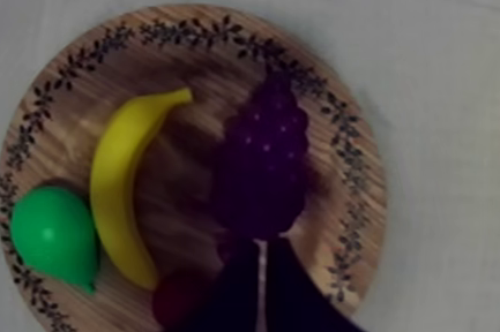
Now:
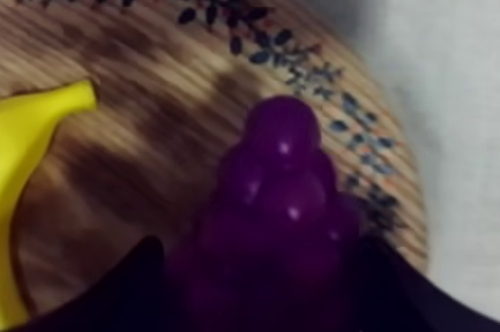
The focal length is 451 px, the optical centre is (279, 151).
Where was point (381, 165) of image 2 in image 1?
[351, 131]
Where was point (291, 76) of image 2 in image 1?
[298, 84]
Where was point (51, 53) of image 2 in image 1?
[163, 73]
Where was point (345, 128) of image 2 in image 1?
[330, 111]
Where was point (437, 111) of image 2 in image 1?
[386, 103]
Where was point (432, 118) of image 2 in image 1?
[383, 107]
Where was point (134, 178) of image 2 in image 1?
[212, 143]
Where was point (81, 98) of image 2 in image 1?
[184, 96]
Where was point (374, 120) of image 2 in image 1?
[345, 106]
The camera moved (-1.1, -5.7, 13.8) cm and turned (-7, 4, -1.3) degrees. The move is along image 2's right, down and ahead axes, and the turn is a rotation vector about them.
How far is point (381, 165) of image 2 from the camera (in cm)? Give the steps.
Match in image 1: (351, 131)
Lens distortion: small
With the camera's turn undone = (351, 131) rotated by (7, -4, 1.3) degrees = (321, 77)
Parallax in y = 77 − 165 = -88 px
Pixels from centre = 77 − 151 = -74 px
Depth = (focal length × move down − pixels from centre × move ahead) / parallax = (451 × (-5.7) − (-74) × 13.8) / (-88) = (-2570.7 − (-1021.2)) / (-88) = -1549.5 / (-88) = 17.6 cm
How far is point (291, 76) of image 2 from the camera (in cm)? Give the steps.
Match in image 1: (298, 84)
Lens distortion: small
With the camera's turn undone = (298, 84) rotated by (7, -4, 1.3) degrees = (269, 26)
Parallax in y = 26 − 76 = -50 px
Pixels from centre = 26 − 151 = -125 px
Depth = (focal length × move down − pixels from centre × move ahead) / parallax = (451 × (-5.7) − (-125) × 13.8) / (-50) = (-2570.7 − (-1725)) / (-50) = -845.7 / (-50) = 16.9 cm
